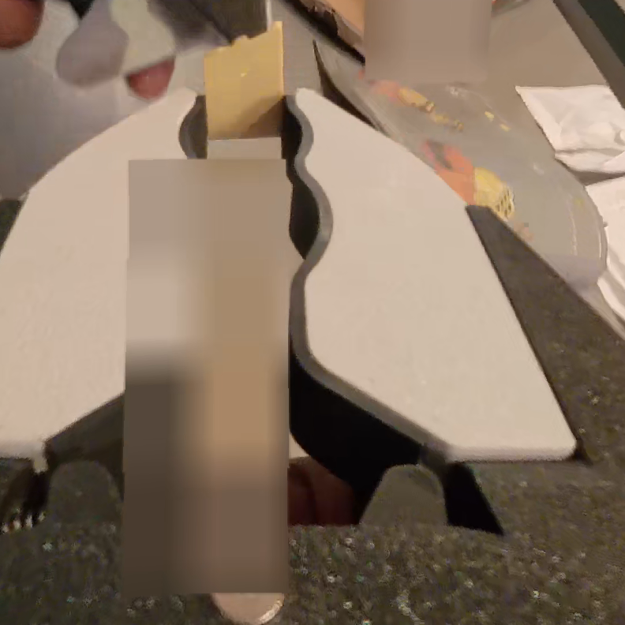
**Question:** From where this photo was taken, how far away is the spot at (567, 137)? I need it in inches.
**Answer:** 17.3 in

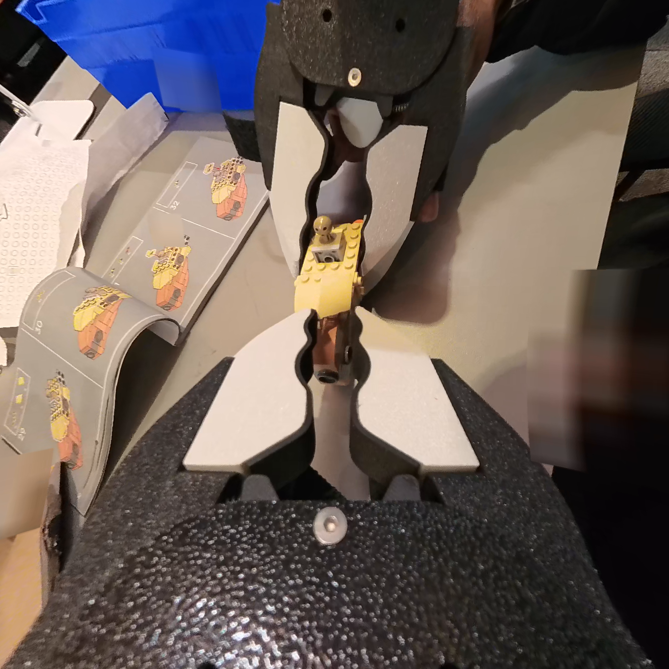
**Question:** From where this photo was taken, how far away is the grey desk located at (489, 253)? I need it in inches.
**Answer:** 7.3 in

